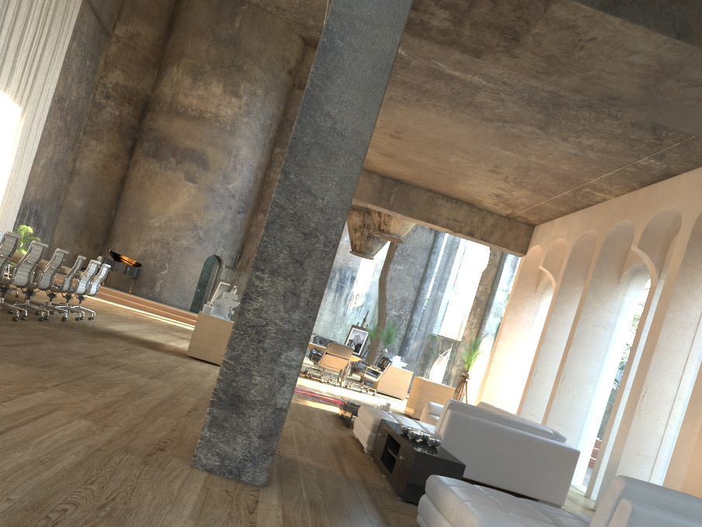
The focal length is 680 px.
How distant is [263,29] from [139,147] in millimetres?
6215

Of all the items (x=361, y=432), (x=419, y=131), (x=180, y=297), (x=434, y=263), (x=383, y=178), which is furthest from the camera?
(x=434, y=263)

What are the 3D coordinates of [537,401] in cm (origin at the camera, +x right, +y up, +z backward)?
(277, -204, -1000)

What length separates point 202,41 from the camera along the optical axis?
25.5m

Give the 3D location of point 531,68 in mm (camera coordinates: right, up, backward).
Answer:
(1317, 1410, -5238)

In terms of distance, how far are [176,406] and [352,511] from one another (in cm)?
235

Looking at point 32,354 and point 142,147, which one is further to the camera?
point 142,147

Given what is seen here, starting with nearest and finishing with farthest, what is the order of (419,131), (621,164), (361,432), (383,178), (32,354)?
(32,354), (361,432), (621,164), (419,131), (383,178)

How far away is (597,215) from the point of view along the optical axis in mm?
9767

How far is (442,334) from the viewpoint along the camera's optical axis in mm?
31440

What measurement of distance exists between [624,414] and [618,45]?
13.7ft

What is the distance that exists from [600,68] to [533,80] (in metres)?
1.91

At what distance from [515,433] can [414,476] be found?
213 cm

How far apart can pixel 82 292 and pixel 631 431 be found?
28.3ft

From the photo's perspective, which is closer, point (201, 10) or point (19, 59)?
point (19, 59)

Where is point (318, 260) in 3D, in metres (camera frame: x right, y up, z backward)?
(-0.19, 0.01, -3.96)

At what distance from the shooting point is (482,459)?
6321 mm

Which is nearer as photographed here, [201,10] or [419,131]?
[419,131]

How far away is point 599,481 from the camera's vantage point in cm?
803

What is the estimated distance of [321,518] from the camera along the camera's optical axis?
139 inches

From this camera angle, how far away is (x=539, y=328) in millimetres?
28027

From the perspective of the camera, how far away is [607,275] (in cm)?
926

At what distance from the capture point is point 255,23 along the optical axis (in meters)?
25.7
